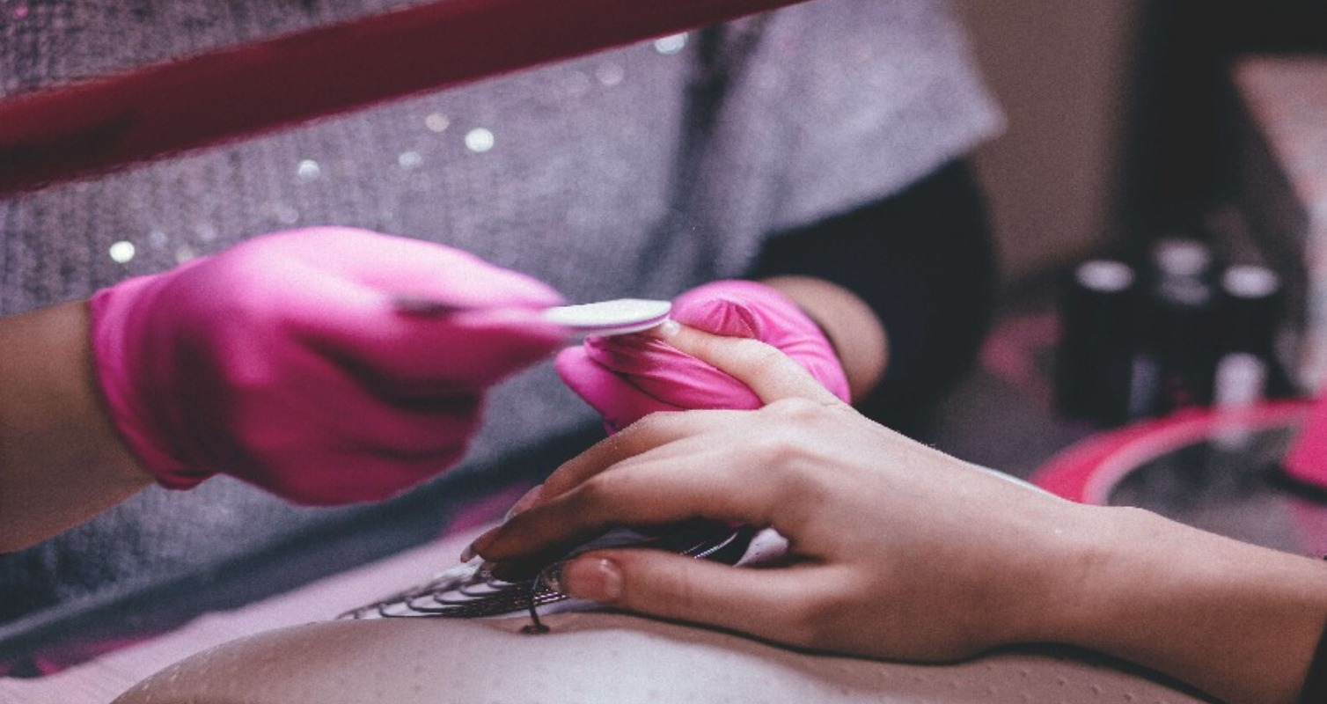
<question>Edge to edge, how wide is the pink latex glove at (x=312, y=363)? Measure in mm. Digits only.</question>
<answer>88</answer>
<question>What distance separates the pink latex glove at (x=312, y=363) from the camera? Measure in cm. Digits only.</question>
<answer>53.0</answer>
